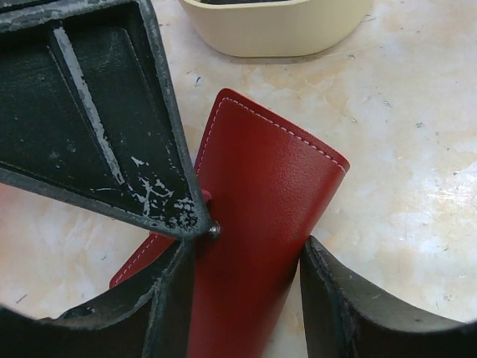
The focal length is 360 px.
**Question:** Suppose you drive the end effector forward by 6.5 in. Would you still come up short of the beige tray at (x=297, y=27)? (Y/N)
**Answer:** N

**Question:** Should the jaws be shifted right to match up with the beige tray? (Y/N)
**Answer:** Y

